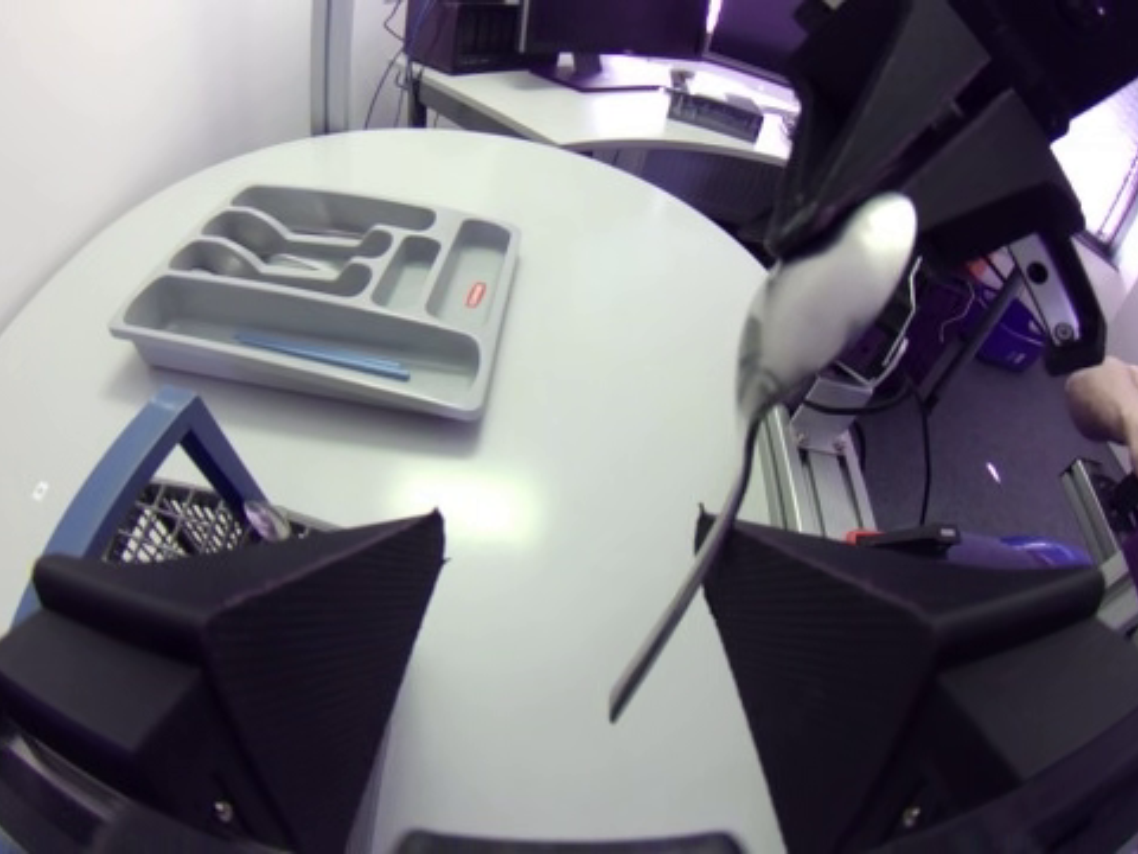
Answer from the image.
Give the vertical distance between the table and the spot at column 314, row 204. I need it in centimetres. 3.7 cm
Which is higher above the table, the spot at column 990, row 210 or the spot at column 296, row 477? the spot at column 990, row 210
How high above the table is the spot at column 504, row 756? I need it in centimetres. 0.0 cm
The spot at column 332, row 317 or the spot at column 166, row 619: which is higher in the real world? the spot at column 166, row 619
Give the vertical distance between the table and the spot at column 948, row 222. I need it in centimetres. 31.7 cm
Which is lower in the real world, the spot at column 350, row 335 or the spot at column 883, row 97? the spot at column 350, row 335
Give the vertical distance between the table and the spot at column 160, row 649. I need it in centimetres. 28.1 cm
